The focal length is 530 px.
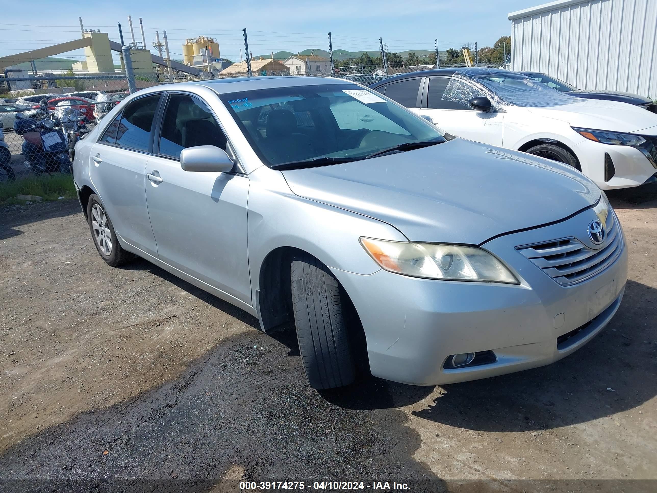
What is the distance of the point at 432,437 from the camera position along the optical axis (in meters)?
2.51

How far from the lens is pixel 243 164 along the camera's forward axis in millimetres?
3045

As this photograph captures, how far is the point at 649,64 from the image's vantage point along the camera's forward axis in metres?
12.4

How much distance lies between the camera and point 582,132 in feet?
18.1

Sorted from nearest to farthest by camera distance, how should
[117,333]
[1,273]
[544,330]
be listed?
1. [544,330]
2. [117,333]
3. [1,273]

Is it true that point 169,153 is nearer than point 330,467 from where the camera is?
No

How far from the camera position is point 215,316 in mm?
3996

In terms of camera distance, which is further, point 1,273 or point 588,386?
point 1,273

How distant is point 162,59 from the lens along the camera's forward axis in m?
19.6

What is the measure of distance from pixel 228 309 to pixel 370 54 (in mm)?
39016

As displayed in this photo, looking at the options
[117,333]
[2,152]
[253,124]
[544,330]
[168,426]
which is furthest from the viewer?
[2,152]

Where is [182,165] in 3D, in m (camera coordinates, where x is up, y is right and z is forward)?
(0.46, -0.84, 3.02)

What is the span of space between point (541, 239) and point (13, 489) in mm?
2622

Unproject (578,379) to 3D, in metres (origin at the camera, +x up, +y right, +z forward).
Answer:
(-0.71, 1.34, 2.82)

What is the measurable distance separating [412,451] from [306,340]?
0.72 m

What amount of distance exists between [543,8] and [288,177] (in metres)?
13.3

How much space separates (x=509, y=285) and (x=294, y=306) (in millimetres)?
1047

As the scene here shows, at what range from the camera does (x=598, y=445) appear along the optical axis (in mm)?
2340

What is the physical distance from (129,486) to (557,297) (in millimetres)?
2064

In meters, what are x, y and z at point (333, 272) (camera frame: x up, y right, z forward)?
(-0.12, 0.02, 2.46)

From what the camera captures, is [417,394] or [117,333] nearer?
[417,394]

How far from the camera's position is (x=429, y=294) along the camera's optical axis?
221cm

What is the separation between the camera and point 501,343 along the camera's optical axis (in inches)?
89.8
